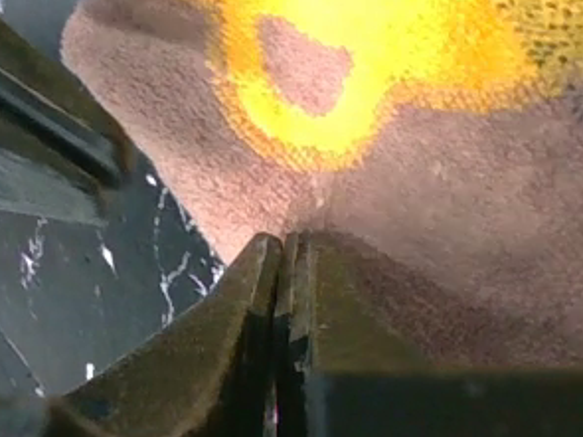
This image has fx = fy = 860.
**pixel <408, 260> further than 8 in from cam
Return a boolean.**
false

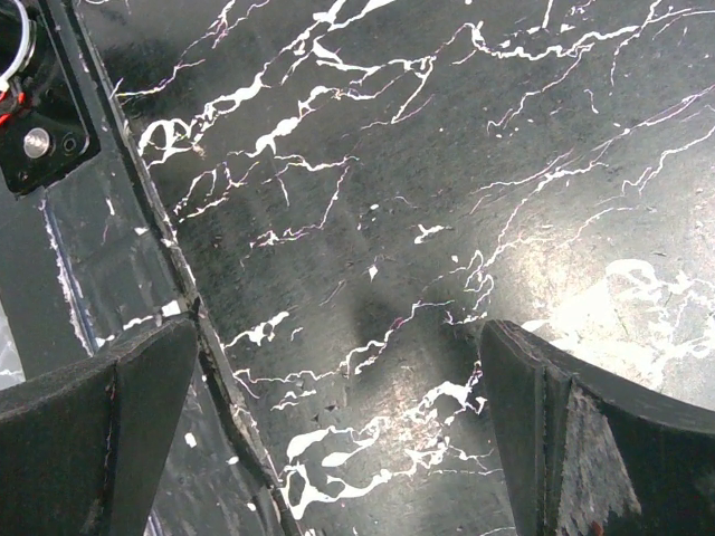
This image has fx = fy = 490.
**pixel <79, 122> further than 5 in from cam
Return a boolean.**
true

